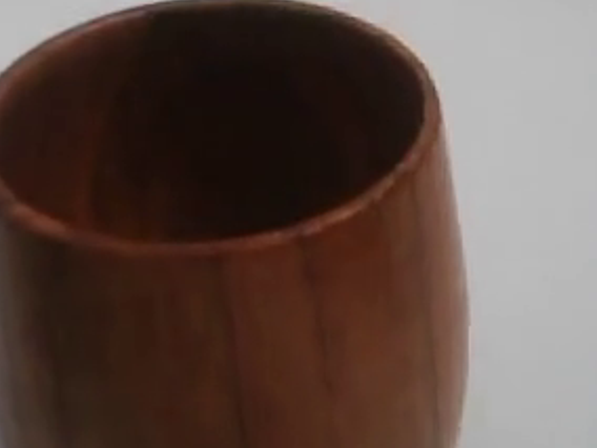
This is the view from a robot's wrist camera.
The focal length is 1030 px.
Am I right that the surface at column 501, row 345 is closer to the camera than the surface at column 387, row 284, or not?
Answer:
No.
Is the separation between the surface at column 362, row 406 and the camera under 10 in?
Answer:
Yes.
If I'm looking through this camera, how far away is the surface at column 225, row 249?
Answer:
4.6 in.
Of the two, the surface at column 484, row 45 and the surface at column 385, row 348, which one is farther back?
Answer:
The surface at column 484, row 45.
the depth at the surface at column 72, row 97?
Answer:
6.4 in.
